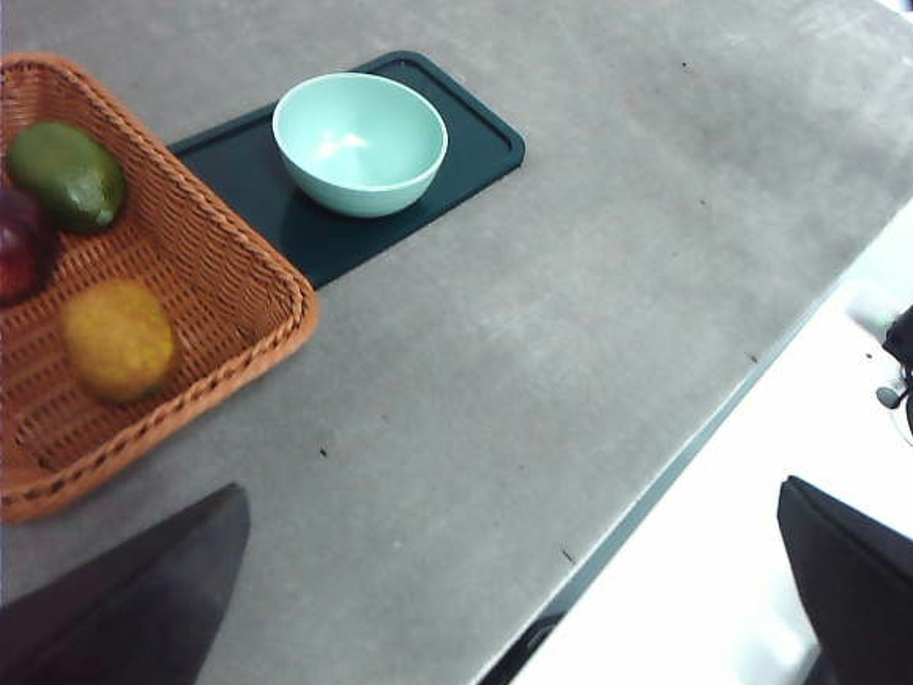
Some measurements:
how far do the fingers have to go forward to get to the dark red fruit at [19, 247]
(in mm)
291 mm
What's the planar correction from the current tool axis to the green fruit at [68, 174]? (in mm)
left 272 mm, up 5 mm
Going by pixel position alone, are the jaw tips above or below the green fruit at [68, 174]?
below
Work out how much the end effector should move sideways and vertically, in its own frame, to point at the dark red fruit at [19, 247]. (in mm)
left 281 mm, down 28 mm
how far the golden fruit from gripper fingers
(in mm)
340 mm
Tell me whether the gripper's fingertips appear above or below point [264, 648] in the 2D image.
above
